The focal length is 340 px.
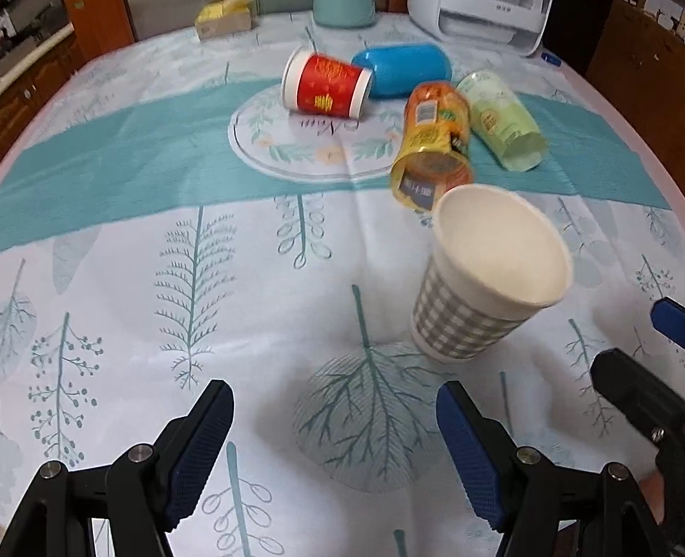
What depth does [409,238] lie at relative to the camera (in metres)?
0.25

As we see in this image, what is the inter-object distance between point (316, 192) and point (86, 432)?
9.86 inches

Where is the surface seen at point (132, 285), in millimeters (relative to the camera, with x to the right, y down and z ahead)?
(-155, 3, 218)

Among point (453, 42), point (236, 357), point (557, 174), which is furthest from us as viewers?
point (453, 42)

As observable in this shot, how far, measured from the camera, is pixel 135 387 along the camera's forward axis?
0.18 m

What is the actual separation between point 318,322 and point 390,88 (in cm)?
27.6

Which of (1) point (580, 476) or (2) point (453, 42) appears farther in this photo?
(2) point (453, 42)

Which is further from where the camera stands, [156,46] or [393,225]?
[156,46]

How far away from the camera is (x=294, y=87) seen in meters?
0.29

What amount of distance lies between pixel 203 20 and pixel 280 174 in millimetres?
471

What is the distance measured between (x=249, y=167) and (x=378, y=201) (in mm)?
118

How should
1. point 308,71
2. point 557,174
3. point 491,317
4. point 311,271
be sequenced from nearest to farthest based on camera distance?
point 491,317, point 311,271, point 308,71, point 557,174

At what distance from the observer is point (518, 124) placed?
0.26 meters

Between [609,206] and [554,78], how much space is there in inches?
14.93

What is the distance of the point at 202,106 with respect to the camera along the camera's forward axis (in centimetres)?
34.5

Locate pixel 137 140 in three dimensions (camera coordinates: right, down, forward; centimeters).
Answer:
(-23.1, -16.2, 31.3)

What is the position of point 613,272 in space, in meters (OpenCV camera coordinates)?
(0.257, -0.010, 0.246)

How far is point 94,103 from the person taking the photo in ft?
1.25

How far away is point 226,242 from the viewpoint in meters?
0.24

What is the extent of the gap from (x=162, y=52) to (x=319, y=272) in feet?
1.96

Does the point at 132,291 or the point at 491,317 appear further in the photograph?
the point at 132,291

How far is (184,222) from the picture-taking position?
0.814 ft

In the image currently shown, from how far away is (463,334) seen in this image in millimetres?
160
